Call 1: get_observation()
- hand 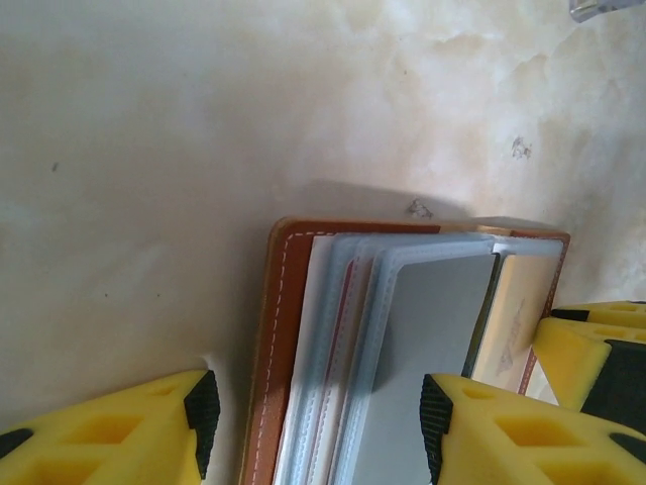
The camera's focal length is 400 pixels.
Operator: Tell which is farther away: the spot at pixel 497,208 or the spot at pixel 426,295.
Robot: the spot at pixel 497,208
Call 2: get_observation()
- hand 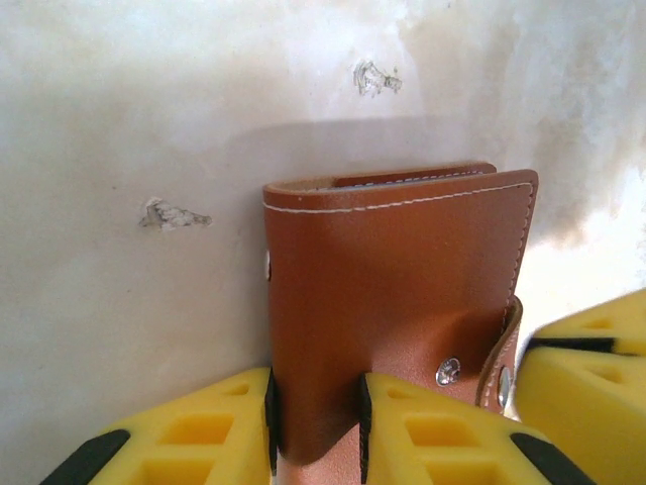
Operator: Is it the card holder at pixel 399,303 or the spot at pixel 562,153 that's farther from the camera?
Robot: the spot at pixel 562,153
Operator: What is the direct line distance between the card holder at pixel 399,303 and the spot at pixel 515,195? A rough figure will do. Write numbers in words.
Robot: four centimetres
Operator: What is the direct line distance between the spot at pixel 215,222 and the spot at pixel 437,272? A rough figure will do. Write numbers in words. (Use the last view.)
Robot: five centimetres
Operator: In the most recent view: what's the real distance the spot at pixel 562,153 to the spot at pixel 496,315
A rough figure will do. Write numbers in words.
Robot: seven centimetres
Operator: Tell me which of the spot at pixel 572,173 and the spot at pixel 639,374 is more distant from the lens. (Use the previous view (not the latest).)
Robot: the spot at pixel 572,173
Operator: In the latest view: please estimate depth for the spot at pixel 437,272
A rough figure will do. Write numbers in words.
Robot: nine centimetres
